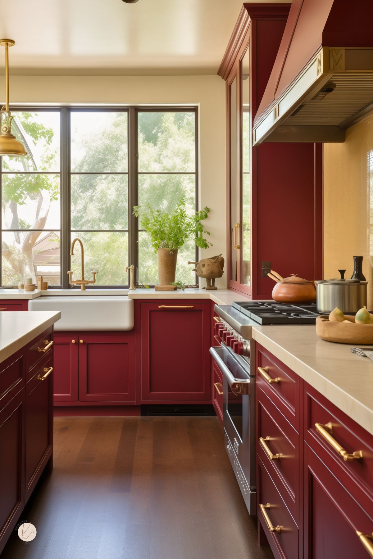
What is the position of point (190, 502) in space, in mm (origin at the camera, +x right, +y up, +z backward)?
(21, -1080, -2273)

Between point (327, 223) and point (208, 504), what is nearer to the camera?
point (208, 504)

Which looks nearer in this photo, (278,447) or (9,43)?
(278,447)

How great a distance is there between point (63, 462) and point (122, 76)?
3.22 metres

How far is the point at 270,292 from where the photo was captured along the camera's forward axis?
3.11m

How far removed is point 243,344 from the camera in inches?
80.7

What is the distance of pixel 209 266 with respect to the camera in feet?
12.8

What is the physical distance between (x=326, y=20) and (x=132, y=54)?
105 inches

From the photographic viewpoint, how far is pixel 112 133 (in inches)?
170

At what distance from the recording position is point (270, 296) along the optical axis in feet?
10.1

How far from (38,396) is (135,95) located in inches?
116

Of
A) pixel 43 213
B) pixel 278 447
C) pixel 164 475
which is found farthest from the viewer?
pixel 43 213

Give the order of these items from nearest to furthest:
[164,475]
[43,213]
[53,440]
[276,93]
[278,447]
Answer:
[278,447] < [276,93] < [164,475] < [53,440] < [43,213]

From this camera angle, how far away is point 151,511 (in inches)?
86.7

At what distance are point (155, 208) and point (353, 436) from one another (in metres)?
3.55

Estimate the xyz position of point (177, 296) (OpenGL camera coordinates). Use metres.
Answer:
(-0.07, -0.13, -3.58)

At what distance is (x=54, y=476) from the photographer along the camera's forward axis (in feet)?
8.41

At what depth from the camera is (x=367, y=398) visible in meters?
0.89

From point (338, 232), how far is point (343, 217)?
0.34 feet

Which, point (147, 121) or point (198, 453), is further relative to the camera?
point (147, 121)

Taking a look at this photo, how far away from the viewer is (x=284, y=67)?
2.14 meters

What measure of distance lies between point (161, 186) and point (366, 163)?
2.39 meters

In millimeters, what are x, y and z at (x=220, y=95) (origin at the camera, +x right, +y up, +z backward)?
(304, 1634, -4184)
